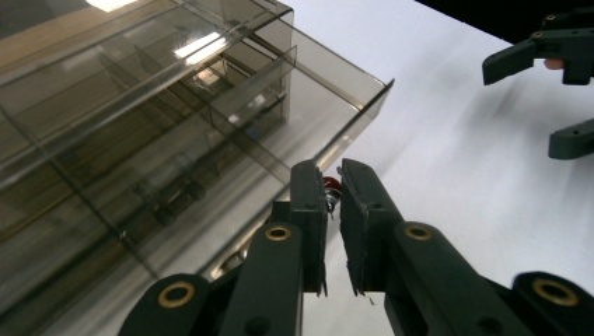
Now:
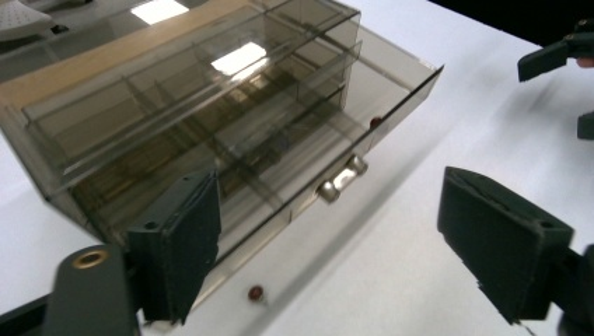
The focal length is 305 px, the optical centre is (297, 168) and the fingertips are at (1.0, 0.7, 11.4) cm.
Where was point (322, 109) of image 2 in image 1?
[260, 125]
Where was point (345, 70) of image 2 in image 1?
[282, 78]
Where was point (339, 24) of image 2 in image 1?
[269, 23]
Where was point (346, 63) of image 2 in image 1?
[283, 71]
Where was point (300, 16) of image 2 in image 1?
[223, 10]
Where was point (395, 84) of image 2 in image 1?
[342, 99]
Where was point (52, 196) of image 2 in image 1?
out of view
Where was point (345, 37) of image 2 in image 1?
[278, 39]
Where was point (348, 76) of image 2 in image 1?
[287, 84]
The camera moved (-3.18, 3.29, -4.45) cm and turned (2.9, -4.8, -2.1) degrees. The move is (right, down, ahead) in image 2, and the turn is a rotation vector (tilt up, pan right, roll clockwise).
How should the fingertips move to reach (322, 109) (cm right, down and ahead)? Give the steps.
Same point in image 1: (260, 125)
Lens distortion: small
Without the rotation = (260, 125) rotated by (-2.9, 4.8, 2.1) degrees = (287, 140)
Parallax in x = 287 - 322 = -35 px
Pixels from centre = 287 - 297 = -10 px
Depth = (focal length * move right - pixels from centre * move ahead) / parallax = (305 * (-3.18) - (-10) * (-4.45)) / (-35) = (-969.9 - 44.5) / (-35) = -1014.4 / (-35) = 29.0 cm
Right of the camera = (x - centre x) * depth / focal length = (322 - 297) * 29.0 / 305 = 2.4 cm
Down from the camera = (y - centre y) * depth / focal length = (109 - 168) * 29.0 / 305 = -5.6 cm
Offset = (right, down, depth) - fingertips = (2.4, -5.6, 29.0) - (1.0, 0.7, 11.4) = (1.4, -6.3, 17.6) cm
Between the fingers? no
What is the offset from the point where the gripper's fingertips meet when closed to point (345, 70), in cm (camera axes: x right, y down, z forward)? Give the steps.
Same point in image 1: (282, 78)
Lens distortion: small
Without the rotation = (282, 78) rotated by (-2.9, 4.8, 2.1) degrees = (311, 95)
Parallax in x = 311 - 345 = -34 px
Pixels from centre = 311 - 297 = 14 px
Depth = (focal length * move right - pixels from centre * move ahead) / parallax = (305 * (-3.18) - 14 * (-4.45)) / (-34) = (-969.9 - (-62.3)) / (-34) = -907.6 / (-34) = 26.7 cm
Right of the camera = (x - centre x) * depth / focal length = (345 - 297) * 26.7 / 305 = 4.2 cm
Down from the camera = (y - centre y) * depth / focal length = (70 - 168) * 26.7 / 305 = -8.6 cm
Offset = (right, down, depth) - fingertips = (4.2, -8.6, 26.7) - (1.0, 0.7, 11.4) = (3.2, -9.3, 15.3) cm
Between the fingers? no
